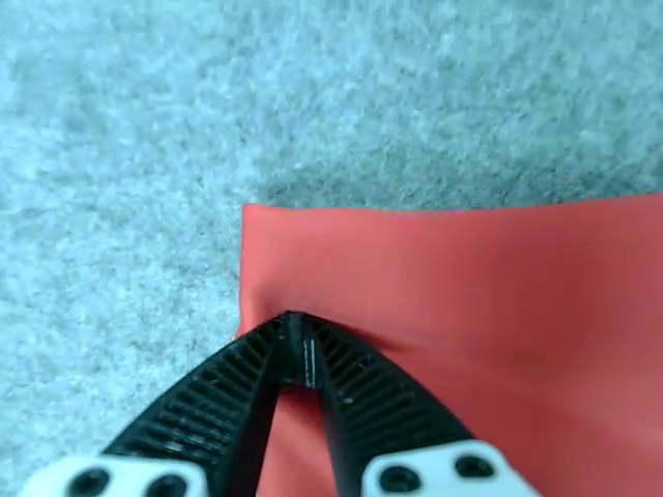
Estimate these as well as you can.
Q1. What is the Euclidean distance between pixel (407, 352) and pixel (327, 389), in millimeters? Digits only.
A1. 45

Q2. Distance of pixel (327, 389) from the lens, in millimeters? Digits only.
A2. 99

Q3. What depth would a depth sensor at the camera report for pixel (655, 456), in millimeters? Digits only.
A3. 130

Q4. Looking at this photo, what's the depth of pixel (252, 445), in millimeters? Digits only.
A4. 97

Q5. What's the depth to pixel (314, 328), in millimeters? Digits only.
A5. 124

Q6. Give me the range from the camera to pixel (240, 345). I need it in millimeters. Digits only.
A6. 114

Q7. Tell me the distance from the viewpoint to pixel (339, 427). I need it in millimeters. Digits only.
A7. 89

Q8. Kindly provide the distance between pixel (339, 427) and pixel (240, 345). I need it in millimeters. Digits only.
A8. 35

